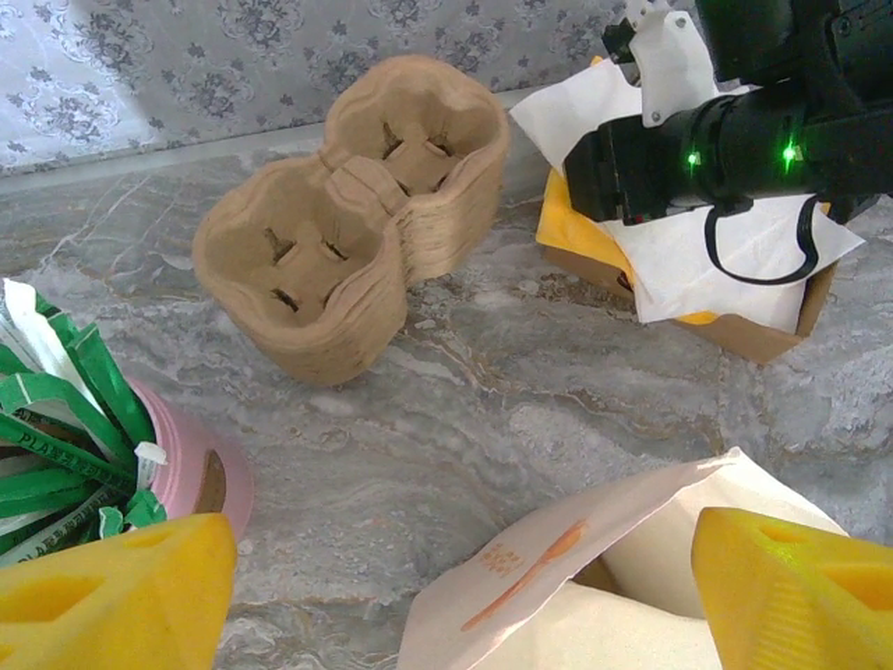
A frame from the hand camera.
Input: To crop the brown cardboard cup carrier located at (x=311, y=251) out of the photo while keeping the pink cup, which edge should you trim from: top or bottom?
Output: Top.
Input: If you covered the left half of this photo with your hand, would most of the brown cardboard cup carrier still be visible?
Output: No.
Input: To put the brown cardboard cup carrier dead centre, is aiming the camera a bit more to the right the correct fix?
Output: No.
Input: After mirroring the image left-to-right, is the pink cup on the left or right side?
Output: Right.
